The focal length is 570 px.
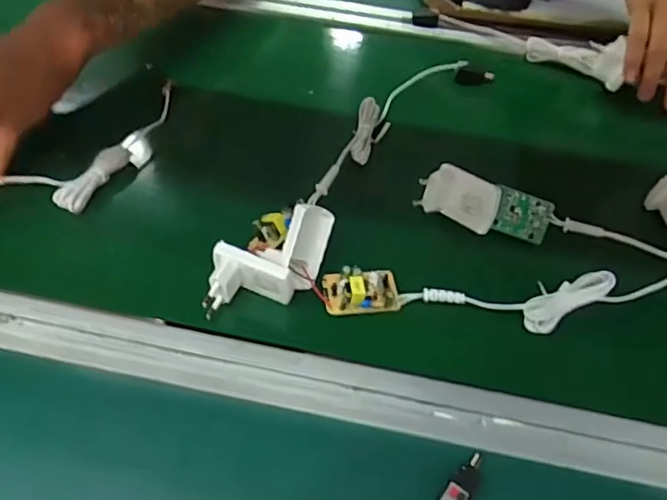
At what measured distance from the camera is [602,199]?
0.618 meters

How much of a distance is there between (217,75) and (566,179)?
43.4 cm

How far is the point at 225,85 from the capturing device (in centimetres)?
71.6

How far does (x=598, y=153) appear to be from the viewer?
2.007ft

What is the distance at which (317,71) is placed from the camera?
0.726 m

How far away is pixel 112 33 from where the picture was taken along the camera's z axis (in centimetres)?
53.0

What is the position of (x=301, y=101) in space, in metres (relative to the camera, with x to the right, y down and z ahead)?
(-0.042, -0.193, 0.743)

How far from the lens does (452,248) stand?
20.79 inches

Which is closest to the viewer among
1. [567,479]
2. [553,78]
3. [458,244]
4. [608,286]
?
[567,479]

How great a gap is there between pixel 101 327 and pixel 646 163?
53.5 cm

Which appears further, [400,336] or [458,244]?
[400,336]

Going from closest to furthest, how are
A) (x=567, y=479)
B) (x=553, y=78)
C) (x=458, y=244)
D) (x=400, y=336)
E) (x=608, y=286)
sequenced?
(x=567, y=479) < (x=608, y=286) < (x=458, y=244) < (x=553, y=78) < (x=400, y=336)

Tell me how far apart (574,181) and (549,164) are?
1.34 inches

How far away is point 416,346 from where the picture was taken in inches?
26.85

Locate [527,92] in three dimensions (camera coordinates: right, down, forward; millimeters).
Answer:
(217, -177, 640)

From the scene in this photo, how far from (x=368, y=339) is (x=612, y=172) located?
33.0 cm

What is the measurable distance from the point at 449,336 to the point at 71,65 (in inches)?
19.10

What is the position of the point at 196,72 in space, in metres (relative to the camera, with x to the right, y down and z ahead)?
(-0.167, -0.216, 0.693)

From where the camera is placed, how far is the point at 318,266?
42.8cm

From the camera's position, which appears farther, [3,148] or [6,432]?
[3,148]

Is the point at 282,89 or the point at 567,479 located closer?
the point at 567,479

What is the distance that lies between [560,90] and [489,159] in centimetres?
11.2

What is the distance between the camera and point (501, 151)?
2.237 feet
